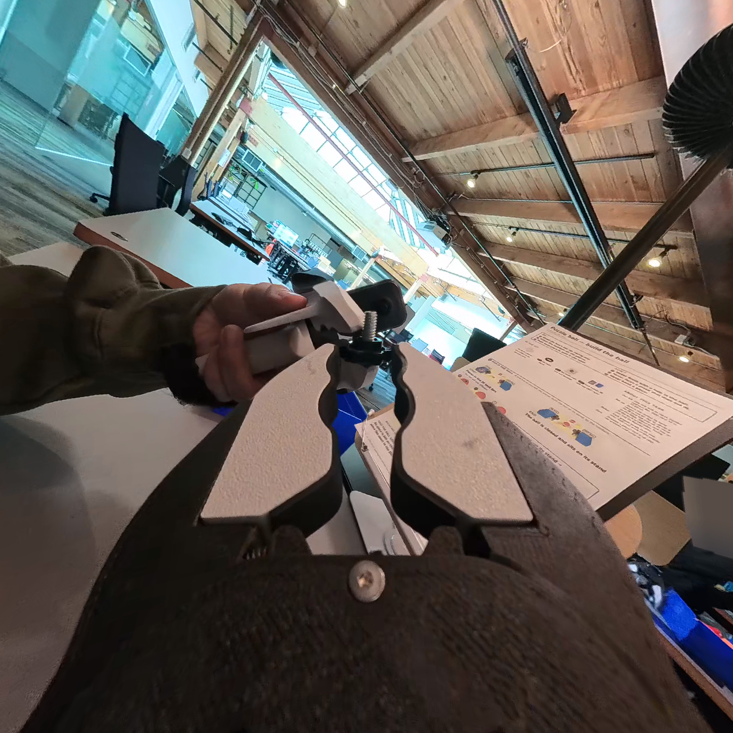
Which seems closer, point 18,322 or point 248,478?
point 248,478

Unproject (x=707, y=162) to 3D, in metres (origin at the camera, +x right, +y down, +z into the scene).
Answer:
(0.813, -0.487, 0.732)

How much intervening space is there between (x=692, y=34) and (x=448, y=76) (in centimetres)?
279.5

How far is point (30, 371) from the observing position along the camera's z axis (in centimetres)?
22.0

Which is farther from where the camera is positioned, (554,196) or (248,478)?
(554,196)

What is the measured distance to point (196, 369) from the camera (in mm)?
214

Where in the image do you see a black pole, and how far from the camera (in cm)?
(634,254), 76.4 cm

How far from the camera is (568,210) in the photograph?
376.1cm

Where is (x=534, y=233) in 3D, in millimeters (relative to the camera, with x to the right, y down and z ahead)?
(2681, -2120, 4915)

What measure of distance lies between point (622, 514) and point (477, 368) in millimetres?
281

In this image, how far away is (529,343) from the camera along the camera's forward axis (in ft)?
1.88

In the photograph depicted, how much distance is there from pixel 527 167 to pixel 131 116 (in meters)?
5.72

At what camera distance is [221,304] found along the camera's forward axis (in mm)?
218

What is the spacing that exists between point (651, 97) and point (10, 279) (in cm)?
345.6

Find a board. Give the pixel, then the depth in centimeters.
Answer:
(594, 404), 43.2 centimeters

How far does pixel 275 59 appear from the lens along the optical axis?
4469mm

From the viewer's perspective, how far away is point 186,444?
40.0cm

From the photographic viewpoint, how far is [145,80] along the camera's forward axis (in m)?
4.61

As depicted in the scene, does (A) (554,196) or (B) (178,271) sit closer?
(B) (178,271)
